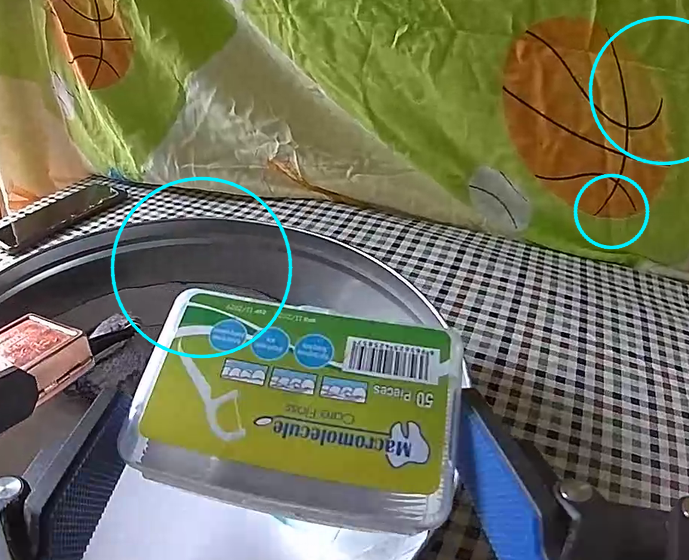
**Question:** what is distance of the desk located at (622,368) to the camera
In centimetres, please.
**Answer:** 27 cm

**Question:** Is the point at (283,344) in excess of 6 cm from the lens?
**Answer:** Yes

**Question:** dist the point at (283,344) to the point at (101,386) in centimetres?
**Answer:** 15 cm

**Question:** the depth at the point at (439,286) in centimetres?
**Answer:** 35 cm

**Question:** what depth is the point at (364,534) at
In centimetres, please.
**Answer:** 17 cm

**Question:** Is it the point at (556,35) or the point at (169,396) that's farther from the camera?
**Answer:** The point at (556,35)

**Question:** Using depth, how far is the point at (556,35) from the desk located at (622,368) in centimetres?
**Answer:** 24 cm

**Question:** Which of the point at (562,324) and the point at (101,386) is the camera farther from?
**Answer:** The point at (562,324)

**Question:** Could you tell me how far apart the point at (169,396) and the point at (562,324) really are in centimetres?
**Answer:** 29 cm

